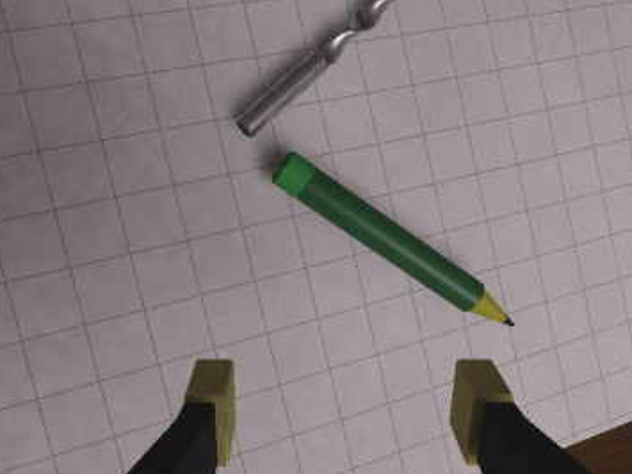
### how far is the drill bit off the gripper line vertically in the hand cam
I need it in centimeters. Format: JSON Use signs: + is up.
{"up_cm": 6.6}

### The marker: lateral and vertical shift needed to align the TCP, in centimeters? Format: JSON Use signs: + is right and up.
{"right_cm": 2.2, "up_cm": 0.5}

### Which way is the spot at pixel (483, 303) from the gripper, left or right? Format: JSON
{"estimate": "right"}

### After going 5 centimetres forward, am I still short of the drill bit? Format: JSON
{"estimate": true}

